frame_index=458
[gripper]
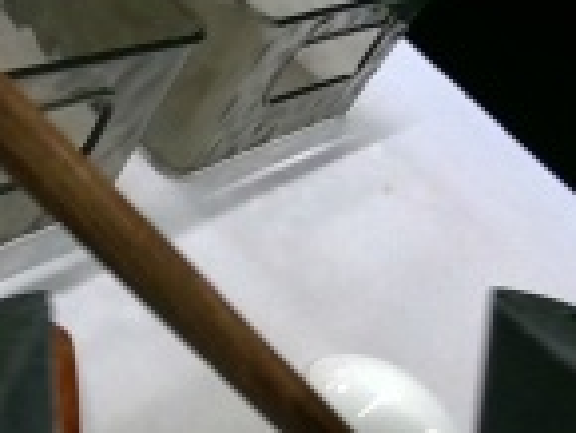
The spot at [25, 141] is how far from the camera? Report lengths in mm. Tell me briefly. Estimated at 76 mm.
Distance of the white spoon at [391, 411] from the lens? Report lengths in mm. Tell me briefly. Somewhere near 306 mm.
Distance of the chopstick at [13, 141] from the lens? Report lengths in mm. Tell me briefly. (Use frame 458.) 76 mm or so.
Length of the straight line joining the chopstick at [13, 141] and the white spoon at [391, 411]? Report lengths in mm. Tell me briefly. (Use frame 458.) Looks like 250 mm.
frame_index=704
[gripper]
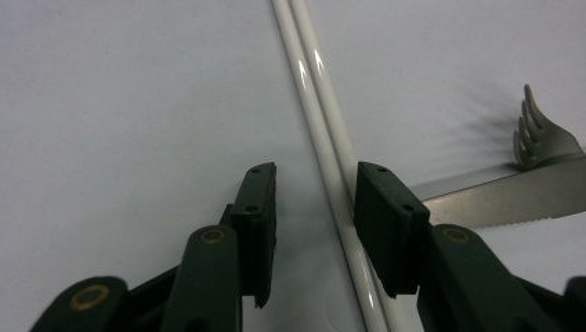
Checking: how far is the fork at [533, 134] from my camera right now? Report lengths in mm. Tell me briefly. About 120 mm from the camera.
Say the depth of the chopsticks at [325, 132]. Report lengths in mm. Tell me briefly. Maybe 111 mm.
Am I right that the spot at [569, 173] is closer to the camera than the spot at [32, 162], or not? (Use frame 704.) nope
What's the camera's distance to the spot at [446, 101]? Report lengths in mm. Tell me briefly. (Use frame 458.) Looks like 534 mm.
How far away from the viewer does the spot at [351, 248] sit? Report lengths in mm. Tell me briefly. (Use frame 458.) Around 371 mm.
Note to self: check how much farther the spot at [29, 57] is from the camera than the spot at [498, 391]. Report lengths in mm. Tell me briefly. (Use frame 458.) Something like 211 mm.
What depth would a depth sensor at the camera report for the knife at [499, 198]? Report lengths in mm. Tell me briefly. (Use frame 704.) Estimated at 114 mm.
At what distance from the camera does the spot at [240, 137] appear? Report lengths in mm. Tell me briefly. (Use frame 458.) It's roughly 355 mm from the lens.
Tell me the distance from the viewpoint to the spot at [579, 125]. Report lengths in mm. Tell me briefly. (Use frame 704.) Its depth is about 128 mm.
